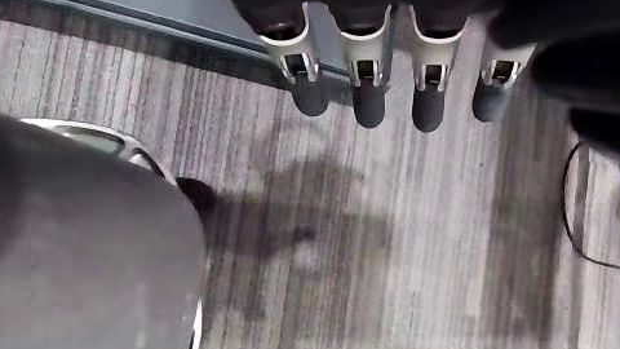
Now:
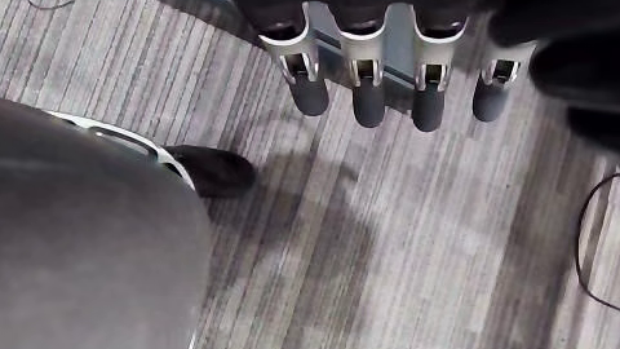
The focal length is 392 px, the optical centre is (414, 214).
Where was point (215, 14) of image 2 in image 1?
[142, 42]
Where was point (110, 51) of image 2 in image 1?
[41, 99]
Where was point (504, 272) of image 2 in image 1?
[493, 251]
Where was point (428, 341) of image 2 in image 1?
[426, 334]
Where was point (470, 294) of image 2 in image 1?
[461, 278]
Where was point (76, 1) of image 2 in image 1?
out of view
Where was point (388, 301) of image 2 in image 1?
[377, 301]
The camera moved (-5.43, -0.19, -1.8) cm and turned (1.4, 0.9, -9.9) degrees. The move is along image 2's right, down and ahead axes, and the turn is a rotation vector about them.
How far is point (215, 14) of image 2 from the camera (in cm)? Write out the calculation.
Match in image 1: (142, 42)
Lens distortion: small
Corrected for the turn = (142, 42) rotated by (-1.4, -0.9, 9.9) degrees = (169, 7)
Parallax in x = 169 - 215 = -46 px
Pixels from centre = 169 - 414 = -245 px
Depth = (focal length · move right - pixels from centre · move ahead) / parallax = (392 · (-5.43) - (-245) · (-1.8)) / (-46) = (-2128.56 - 441) / (-46) = -2569.56 / (-46) = 55.9 cm
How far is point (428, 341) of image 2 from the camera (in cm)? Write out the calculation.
Match in image 1: (426, 334)
Lens distortion: small
Corrected for the turn = (426, 334) rotated by (-1.4, -0.9, 9.9) degrees = (398, 344)
Parallax in x = 398 - 428 = -30 px
Pixels from centre = 398 - 414 = -16 px
Depth = (focal length · move right - pixels from centre · move ahead) / parallax = (392 · (-5.43) - (-16) · (-1.8)) / (-30) = (-2128.56 - 28.8) / (-30) = -2157.36 / (-30) = 71.9 cm
